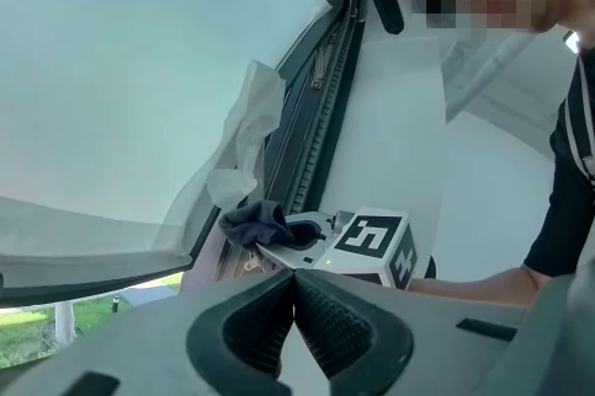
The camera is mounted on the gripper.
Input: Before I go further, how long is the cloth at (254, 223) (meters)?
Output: 0.079 m
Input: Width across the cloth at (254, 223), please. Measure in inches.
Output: 2.1 in
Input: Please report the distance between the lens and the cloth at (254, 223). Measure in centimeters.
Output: 23.2 cm
